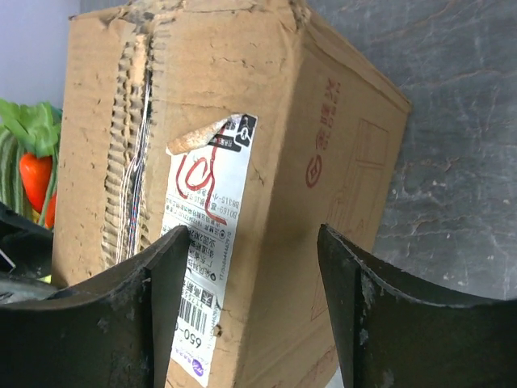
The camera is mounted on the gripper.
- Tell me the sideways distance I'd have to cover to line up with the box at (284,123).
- 1.2 cm right
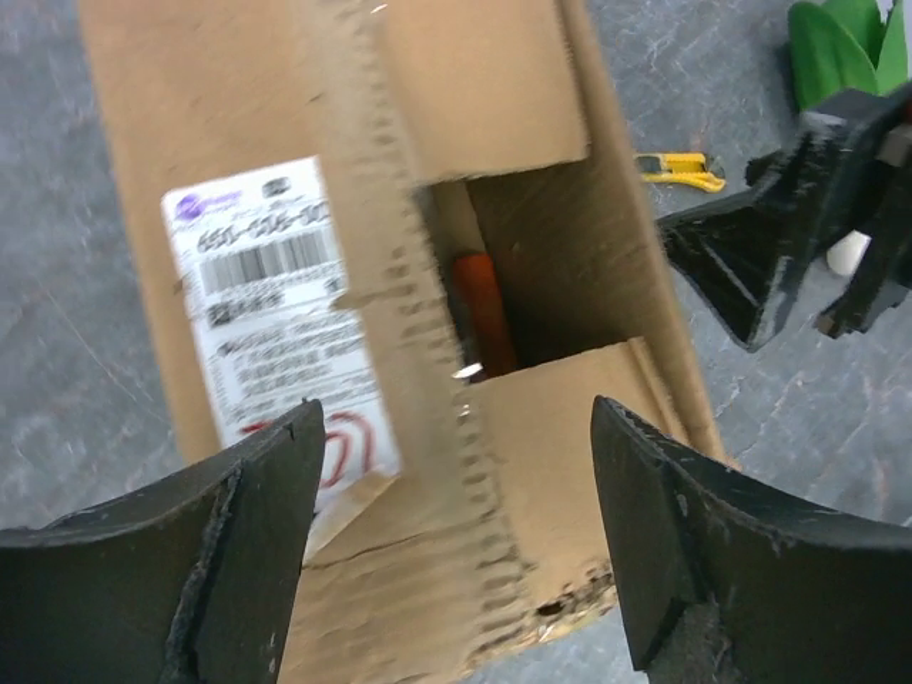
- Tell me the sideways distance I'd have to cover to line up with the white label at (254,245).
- 6.6 cm left
